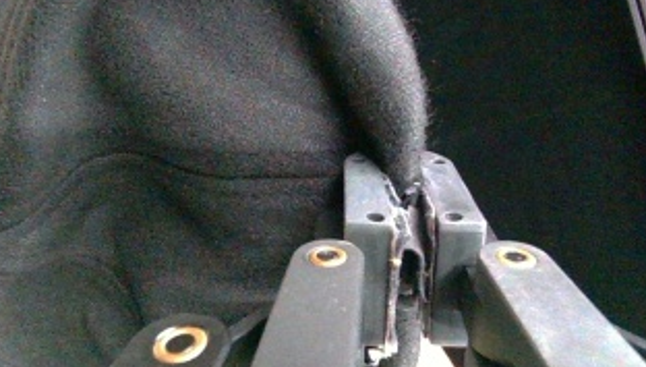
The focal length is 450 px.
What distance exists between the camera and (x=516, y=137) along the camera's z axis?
1112 millimetres

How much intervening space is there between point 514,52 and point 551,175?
0.319m

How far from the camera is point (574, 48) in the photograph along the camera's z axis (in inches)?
39.07

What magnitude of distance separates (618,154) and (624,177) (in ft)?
0.182

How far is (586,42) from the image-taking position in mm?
974

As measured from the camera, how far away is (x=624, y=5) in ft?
3.006

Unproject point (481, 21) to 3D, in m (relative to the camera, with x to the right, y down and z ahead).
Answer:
(0.404, -0.411, 1.100)

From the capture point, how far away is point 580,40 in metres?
0.981

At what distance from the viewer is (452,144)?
1.208m

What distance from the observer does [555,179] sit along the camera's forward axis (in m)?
1.081

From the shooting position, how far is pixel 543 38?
1.026 meters

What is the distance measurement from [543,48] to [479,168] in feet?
1.118

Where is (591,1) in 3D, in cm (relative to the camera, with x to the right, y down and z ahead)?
(60.7, -41.2, 95.3)

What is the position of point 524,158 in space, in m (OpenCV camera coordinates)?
(0.517, -0.063, 1.111)

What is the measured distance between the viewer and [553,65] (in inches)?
40.41

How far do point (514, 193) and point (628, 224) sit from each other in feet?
0.878

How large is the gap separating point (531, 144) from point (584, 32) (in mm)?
286
